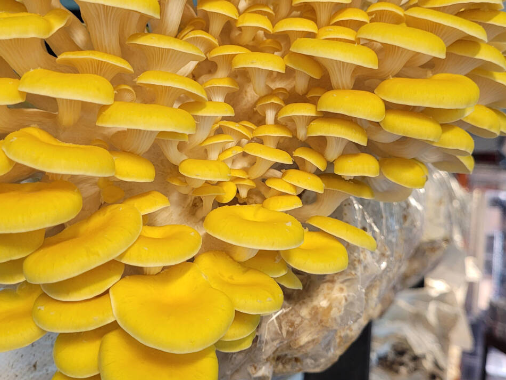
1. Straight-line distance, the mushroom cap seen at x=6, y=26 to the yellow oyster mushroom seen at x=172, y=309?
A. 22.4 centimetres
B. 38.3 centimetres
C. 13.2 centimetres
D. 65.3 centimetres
C
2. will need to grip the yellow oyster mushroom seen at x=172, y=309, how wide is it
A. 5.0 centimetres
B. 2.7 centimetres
A
